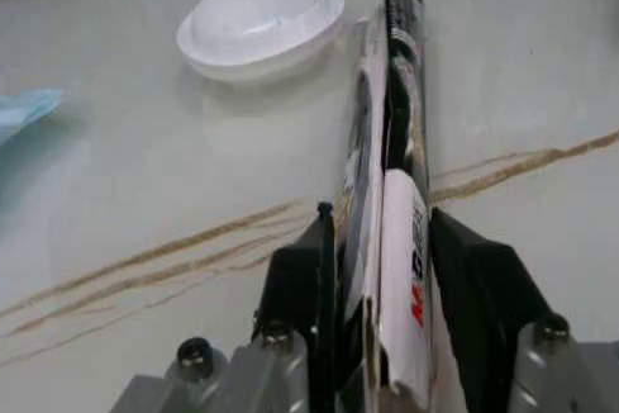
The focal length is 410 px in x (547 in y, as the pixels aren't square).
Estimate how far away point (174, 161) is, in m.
0.180
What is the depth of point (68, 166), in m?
0.189
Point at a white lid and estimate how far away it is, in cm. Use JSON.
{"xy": [262, 22], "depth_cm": 23.1}
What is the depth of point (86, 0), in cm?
31.4
